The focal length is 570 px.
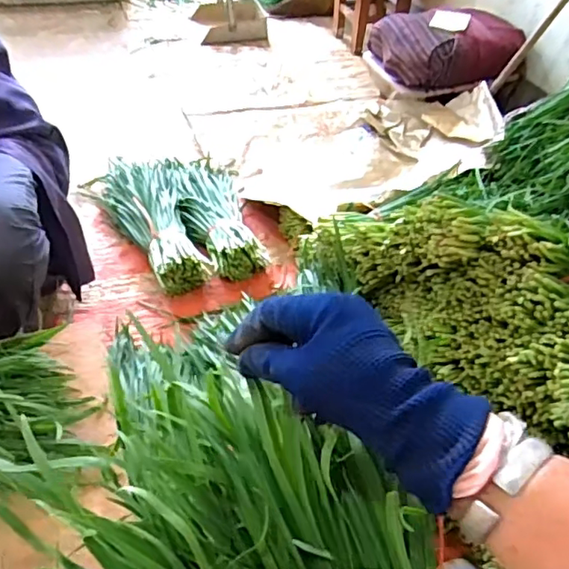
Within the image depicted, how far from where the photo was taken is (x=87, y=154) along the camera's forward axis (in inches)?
63.22

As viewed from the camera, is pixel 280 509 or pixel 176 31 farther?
pixel 176 31

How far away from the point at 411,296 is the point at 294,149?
84.7cm

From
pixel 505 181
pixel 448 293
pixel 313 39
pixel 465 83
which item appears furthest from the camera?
pixel 313 39

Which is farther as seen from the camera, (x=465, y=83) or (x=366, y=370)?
(x=465, y=83)

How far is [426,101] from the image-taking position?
1.712 metres

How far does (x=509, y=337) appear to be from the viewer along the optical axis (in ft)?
2.609

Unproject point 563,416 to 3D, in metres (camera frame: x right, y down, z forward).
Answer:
(0.330, 0.156, 0.674)

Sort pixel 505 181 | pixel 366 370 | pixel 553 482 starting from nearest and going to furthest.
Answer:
pixel 553 482, pixel 366 370, pixel 505 181

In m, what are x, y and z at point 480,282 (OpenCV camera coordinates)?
(0.290, -0.003, 0.844)

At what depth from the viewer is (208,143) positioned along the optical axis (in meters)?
1.708

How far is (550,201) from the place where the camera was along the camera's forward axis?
115.2cm

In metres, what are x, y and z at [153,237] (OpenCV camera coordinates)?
(-0.279, -0.101, 1.222)

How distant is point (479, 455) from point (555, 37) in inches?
67.25

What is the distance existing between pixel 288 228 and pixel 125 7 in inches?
71.10

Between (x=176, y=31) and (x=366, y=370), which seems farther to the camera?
(x=176, y=31)

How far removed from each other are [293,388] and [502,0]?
1901mm

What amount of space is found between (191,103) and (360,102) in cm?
56.2

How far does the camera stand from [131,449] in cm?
35.8

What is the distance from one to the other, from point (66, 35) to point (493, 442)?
96.19 inches

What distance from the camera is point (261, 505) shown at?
377 millimetres

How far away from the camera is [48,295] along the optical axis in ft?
3.870

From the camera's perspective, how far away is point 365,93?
77.73 inches
